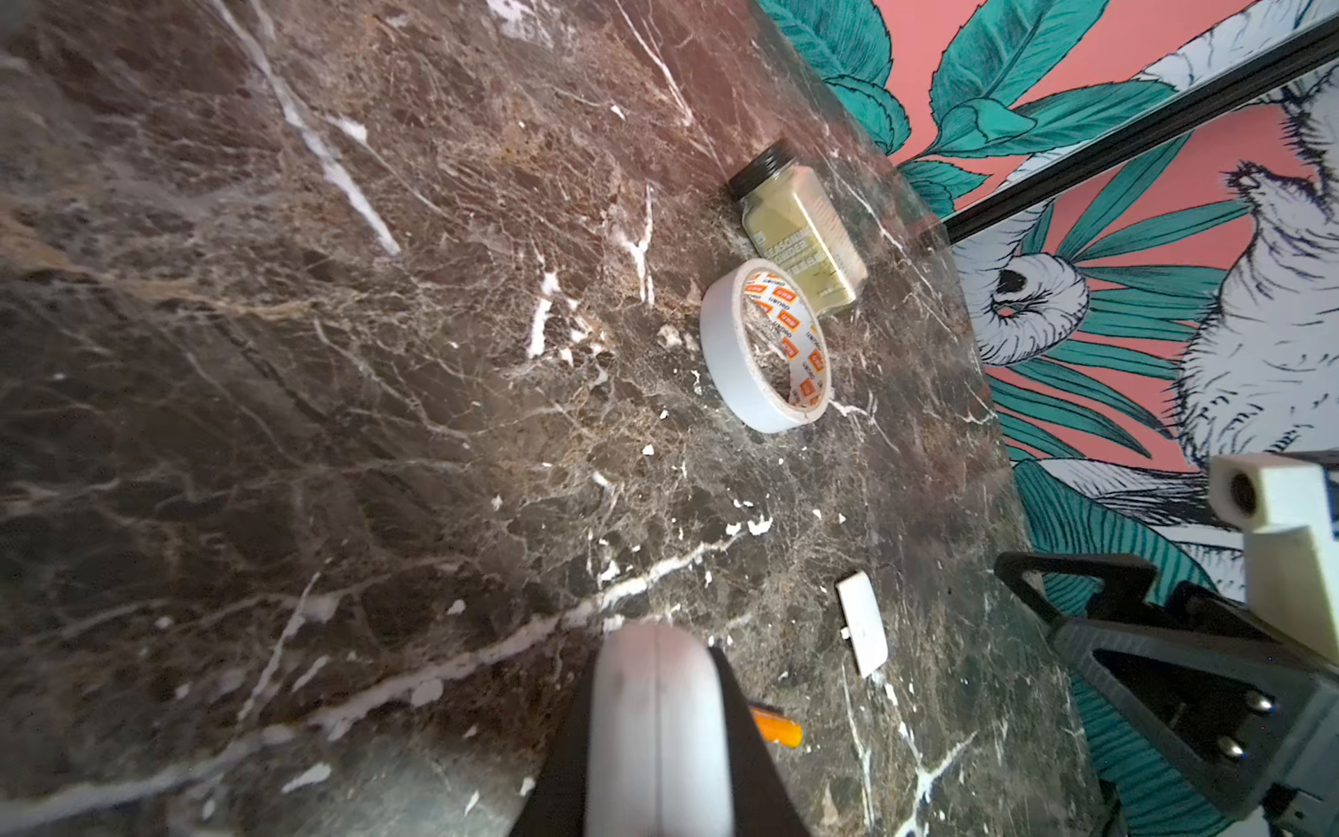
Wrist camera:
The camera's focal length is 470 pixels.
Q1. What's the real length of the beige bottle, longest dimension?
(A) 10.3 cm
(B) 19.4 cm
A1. A

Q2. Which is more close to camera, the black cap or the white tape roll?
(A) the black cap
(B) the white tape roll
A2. B

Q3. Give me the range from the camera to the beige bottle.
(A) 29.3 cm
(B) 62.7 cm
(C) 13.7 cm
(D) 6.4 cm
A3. A

